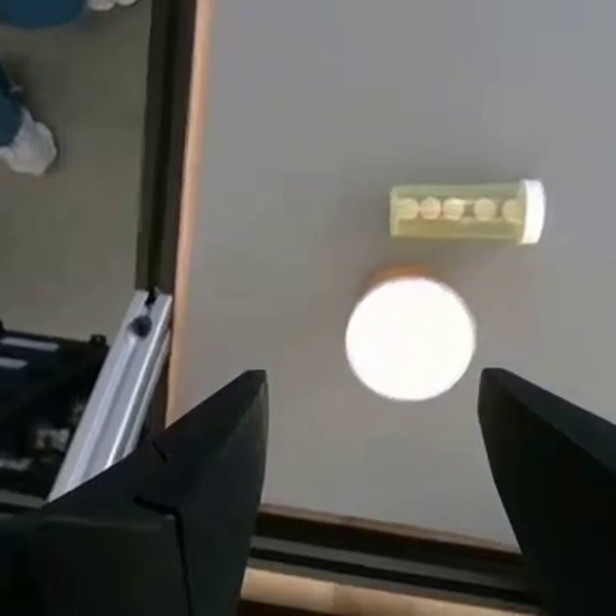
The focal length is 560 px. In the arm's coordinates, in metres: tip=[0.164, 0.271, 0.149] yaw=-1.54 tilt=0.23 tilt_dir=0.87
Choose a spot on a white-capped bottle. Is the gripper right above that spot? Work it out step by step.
White-capped bottle: pixel (409, 336)
Where the gripper would land: (403, 311)
Error right in the image ~ 0.003 m
Error up in the image ~ -0.008 m
Image right, in the arm's axes = (cos(yaw), sin(yaw)) = (cos(-1.54), sin(-1.54)) = (0.031, -1.000)
Image up, in the arm's axes = (-sin(yaw), cos(yaw)) = (1.000, 0.031)
Move = error right * image right + error up * image up = 0.003 * (0.031, -1.000) + (-0.008) * (1.000, 0.031) = (-0.008, -0.003) m
New position = tip + move = (0.164, 0.271) + (-0.008, -0.003) = (0.156, 0.268) m
Length of the move = sqrt((-0.008)**2 + (-0.003)**2) = 0.009 m
Lined up (within 0.02 m)? 0.009 < 0.02, so yes
